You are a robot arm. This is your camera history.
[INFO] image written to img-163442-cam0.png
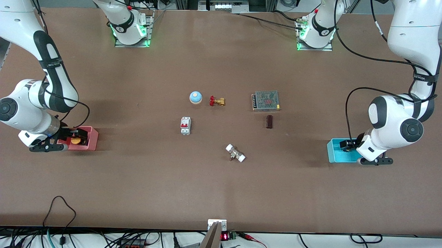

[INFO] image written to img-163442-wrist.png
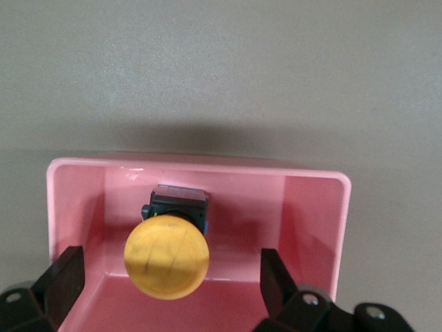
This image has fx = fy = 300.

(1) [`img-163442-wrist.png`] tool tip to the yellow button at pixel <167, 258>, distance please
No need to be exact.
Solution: Approximately 33 millimeters.
